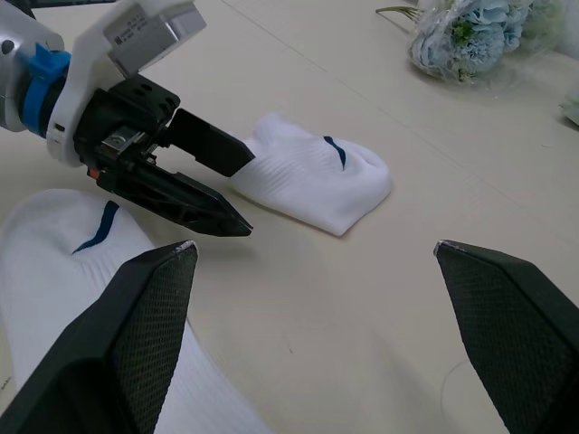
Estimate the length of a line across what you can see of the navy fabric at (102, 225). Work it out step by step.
Physical size ≈ 3.3 cm
Opposite edges: (88, 247), (117, 205)
Apparent size = √((117 - 88)² + (247 - 205)²) = 51 px
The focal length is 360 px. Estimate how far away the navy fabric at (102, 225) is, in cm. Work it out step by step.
Depth = focal length × physical size / apparent size = 360 × 3.3 / 51 = 23.3 cm
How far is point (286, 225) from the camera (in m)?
0.241
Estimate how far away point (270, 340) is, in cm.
18.2
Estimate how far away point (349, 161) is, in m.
0.292
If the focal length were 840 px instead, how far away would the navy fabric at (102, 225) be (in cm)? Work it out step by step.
Depth = focal length × physical size / apparent size = 840 × 3.3 / 51 = 54.4 cm
